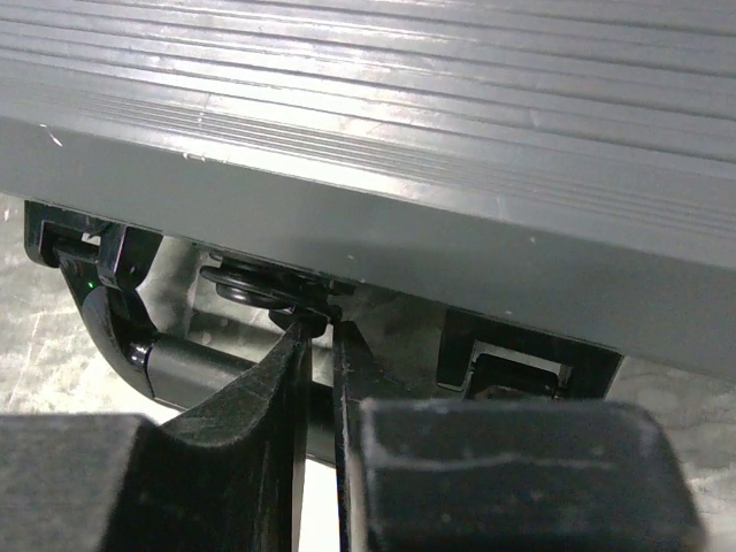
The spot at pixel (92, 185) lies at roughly 84 mm from the camera.
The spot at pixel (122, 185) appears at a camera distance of 82 mm.
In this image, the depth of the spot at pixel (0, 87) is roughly 81 mm.
